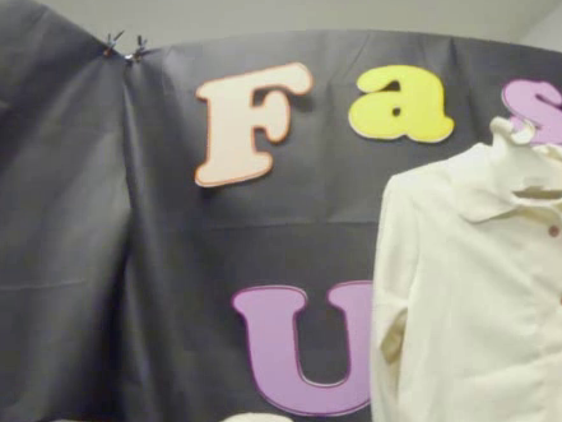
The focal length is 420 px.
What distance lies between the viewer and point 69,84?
0.84 m

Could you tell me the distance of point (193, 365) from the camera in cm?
80.0

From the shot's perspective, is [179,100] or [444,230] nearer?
[444,230]

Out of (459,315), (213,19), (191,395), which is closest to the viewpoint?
(459,315)

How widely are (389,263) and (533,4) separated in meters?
2.60

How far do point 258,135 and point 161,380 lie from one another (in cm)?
64.5

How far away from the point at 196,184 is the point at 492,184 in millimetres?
645

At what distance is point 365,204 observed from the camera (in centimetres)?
88.1

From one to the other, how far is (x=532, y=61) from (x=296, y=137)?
73.3 cm

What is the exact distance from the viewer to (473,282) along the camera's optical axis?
44.9cm

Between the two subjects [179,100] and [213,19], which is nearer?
[179,100]

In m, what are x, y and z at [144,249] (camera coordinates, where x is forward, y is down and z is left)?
(0.861, 0.080, 0.293)

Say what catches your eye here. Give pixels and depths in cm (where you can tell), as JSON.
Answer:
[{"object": "hanger", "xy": [526, 154]}, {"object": "shirt", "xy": [526, 356], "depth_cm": 41.2}]

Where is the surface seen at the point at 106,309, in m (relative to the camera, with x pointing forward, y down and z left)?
(0.767, 0.201, 0.358)

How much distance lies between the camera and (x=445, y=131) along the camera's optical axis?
3.048 ft

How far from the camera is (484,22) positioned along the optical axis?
2228mm

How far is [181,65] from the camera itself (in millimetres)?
1065

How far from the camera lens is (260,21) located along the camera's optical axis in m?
2.10
